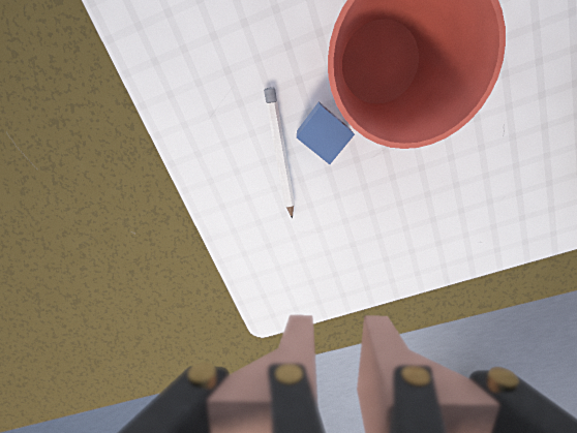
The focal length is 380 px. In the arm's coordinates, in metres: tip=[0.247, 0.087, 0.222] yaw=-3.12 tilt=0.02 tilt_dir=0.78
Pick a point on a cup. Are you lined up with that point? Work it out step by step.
Cup: at (415, 66)
Where the gripper would land: (312, 154)
Gap right in the picture ≈ 0.073 m
Gap up in the picture ≈ 0.065 m
Picture right, in the arm's axes = (cos(yaw), sin(yaw)) = (cos(-3.12), sin(-3.12)) = (-1.000, -0.022)
Picture up, in the arm's axes = (-sin(yaw), cos(yaw)) = (0.022, -1.000)
Move = gap right * picture right + gap up * picture up = 0.073 * (-1.000, -0.022) + 0.065 * (0.022, -1.000) = (-0.072, -0.067) m
Goal = tip + move = (0.247, 0.087) + (-0.072, -0.067) = (0.175, 0.020) m
Length of the move = sqrt((-0.072)^2 + (-0.067)^2) = 0.098 m
Lined up (within 0.02 m)? 0.098 >= 0.02, so no
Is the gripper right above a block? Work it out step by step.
Block: at (324, 133)
Where the gripper would land: (312, 154)
Gap right in the picture ≈ 0.006 m
Gap up in the picture ≈ 0.022 m
Picture right, in the arm's axes = (cos(yaw), sin(yaw)) = (cos(-3.12), sin(-3.12)) = (-1.000, -0.022)
Picture up, in the arm's axes = (-sin(yaw), cos(yaw)) = (0.022, -1.000)
Move = gap right * picture right + gap up * picture up = 0.006 * (-1.000, -0.022) + 0.022 * (0.022, -1.000) = (-0.006, -0.022) m
Goal = tip + move = (0.247, 0.087) + (-0.006, -0.022) = (0.241, 0.065) m
Length of the move = sqrt((-0.006)^2 + (-0.022)^2) = 0.023 m
Lined up (within 0.02 m)? 0.023 >= 0.02, so no
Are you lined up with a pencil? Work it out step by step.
Pencil: at (279, 148)
Where the gripper would land: (312, 154)
Gap right in the picture ≈ -0.027 m
Gap up in the picture ≈ 0.006 m
Picture right, in the arm's axes = (cos(yaw), sin(yaw)) = (cos(-3.12), sin(-3.12)) = (-1.000, -0.022)
Picture up, in the arm's axes = (-sin(yaw), cos(yaw)) = (0.022, -1.000)
Move = gap right * picture right + gap up * picture up = -0.027 * (-1.000, -0.022) + 0.006 * (0.022, -1.000) = (0.027, -0.005) m
Goal = tip + move = (0.247, 0.087) + (0.027, -0.005) = (0.274, 0.082) m
Length of the move = sqrt(0.027^2 + (-0.005)^2) = 0.027 m
Lined up (within 0.02 m)? 0.027 >= 0.02, so no
